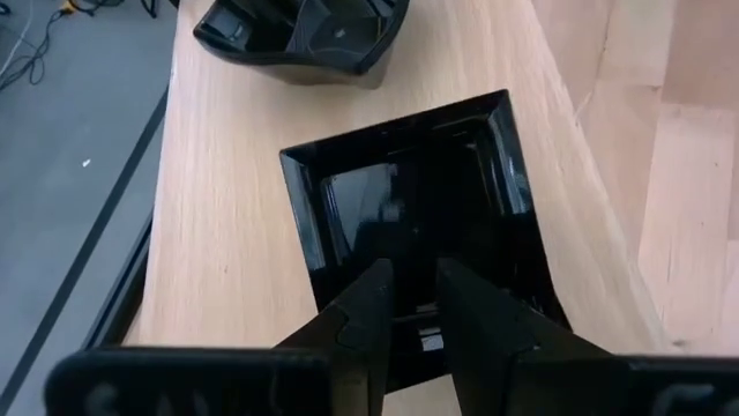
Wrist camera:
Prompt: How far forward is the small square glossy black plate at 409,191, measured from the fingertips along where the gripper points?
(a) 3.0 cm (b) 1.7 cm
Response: a

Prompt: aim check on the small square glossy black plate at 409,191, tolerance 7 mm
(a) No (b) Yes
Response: a

